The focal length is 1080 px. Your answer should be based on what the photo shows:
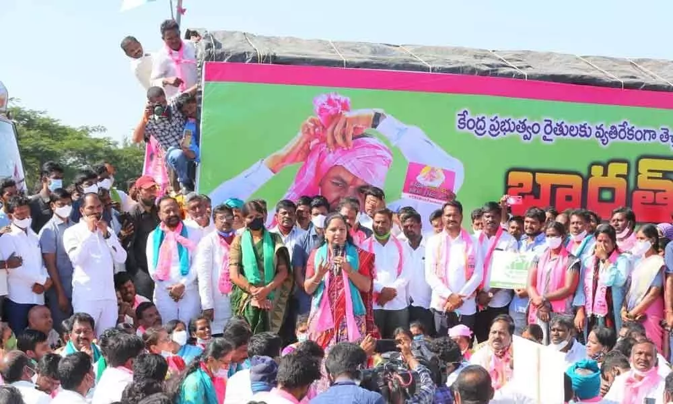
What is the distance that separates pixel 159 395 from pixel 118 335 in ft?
5.41

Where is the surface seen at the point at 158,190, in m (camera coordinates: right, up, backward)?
(-1.80, 0.11, -10.91)

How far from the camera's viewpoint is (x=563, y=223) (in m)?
10.9

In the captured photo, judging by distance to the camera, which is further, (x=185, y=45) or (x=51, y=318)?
(x=185, y=45)

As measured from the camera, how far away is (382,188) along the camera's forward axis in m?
11.4

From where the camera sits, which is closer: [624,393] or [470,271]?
[624,393]

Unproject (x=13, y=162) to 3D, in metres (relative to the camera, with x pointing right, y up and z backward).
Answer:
(-3.77, 0.46, -12.62)

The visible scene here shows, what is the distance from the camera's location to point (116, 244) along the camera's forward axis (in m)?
9.59

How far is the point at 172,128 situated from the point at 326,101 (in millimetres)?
1612

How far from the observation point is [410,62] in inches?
460

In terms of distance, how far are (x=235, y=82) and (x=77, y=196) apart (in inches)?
78.0

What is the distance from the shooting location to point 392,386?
6379 millimetres

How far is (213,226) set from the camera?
10.3 metres

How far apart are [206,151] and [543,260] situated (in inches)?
139

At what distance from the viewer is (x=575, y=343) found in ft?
29.2

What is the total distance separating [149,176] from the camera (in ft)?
35.0

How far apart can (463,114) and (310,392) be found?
5.21 metres

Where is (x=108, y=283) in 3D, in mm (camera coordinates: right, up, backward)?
(-1977, -710, -9383)

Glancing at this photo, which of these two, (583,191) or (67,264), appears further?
(583,191)

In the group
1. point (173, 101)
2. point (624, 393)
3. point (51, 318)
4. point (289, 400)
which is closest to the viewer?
point (289, 400)

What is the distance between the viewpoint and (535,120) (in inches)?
464

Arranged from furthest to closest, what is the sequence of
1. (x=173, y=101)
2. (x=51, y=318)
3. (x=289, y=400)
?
(x=173, y=101), (x=51, y=318), (x=289, y=400)

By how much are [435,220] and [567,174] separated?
78.2 inches
